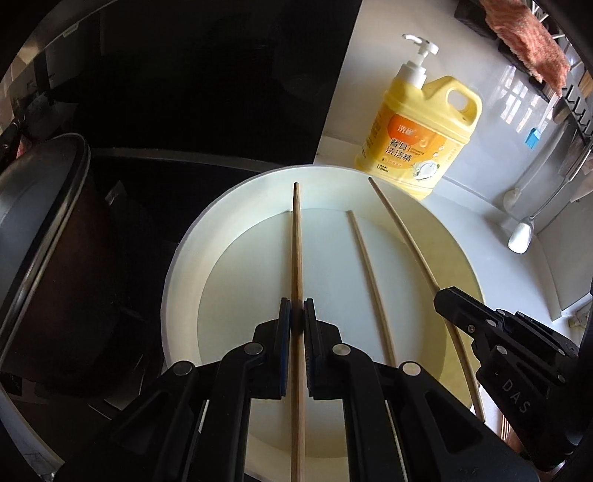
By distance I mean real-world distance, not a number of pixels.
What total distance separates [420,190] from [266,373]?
35.1cm

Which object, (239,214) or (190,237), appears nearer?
(190,237)

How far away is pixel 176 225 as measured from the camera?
24.4 centimetres

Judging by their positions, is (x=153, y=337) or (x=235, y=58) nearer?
(x=153, y=337)

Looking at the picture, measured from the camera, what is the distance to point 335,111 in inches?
12.33

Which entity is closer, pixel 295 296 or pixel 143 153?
pixel 295 296

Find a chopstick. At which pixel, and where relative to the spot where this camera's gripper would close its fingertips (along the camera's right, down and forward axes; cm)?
(297, 259), offset (0.1, -2.7, 2.2)

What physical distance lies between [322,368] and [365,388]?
0.019 metres

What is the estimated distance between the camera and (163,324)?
11.6 centimetres

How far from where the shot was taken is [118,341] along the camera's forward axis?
124 millimetres

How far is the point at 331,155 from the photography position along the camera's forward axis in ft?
1.204

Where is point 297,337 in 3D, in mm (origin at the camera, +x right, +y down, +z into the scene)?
(0, 46, 112)

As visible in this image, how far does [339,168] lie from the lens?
0.739 feet

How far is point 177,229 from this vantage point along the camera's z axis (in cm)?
24.1

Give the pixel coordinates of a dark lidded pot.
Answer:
(41,252)

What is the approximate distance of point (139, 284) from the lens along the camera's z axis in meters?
0.154

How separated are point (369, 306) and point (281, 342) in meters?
0.153

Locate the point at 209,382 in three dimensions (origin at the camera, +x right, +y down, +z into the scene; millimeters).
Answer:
(-30, 45, 63)

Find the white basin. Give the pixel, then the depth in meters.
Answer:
(178, 281), 0.142 meters

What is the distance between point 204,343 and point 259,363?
0.393 ft
